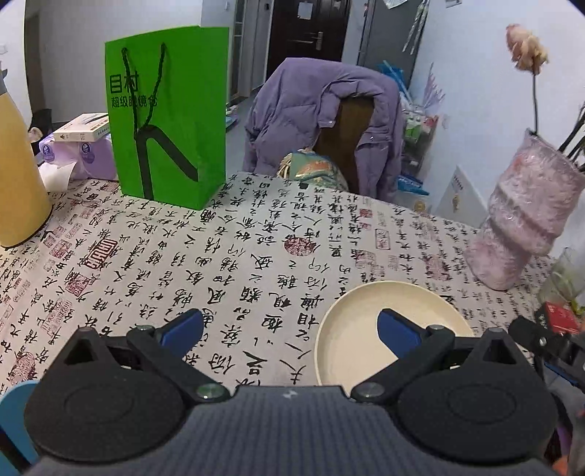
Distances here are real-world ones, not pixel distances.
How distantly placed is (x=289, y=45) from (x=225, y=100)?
4386 mm

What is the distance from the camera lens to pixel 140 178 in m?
0.396

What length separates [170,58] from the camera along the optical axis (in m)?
0.264

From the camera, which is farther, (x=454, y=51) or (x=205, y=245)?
(x=454, y=51)

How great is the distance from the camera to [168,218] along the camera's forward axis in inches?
15.49

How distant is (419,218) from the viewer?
0.472 metres

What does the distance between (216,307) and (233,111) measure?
2.974 meters

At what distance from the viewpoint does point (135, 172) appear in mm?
390

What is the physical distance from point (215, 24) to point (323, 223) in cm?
286.1

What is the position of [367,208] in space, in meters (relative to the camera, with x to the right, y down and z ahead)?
(0.134, -0.063, 0.467)

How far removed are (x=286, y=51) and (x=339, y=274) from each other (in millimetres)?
4600

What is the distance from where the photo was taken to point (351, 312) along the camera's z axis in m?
0.304

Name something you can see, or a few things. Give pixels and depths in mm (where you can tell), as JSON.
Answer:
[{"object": "calligraphy-print tablecloth", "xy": [227, 256], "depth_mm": 353}, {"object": "yellow bottle", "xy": [18, 171]}, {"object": "cream plate", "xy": [358, 330], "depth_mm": 294}, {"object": "green paper bag", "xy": [168, 113], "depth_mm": 316}, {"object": "purple jacket", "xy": [322, 120], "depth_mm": 911}]

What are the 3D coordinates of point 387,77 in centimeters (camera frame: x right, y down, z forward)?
(35.3, -60.7, 82.3)

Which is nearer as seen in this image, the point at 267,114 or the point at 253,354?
the point at 253,354

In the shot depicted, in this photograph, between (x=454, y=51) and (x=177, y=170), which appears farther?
(x=454, y=51)

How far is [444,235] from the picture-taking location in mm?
443

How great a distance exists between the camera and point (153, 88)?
0.293m
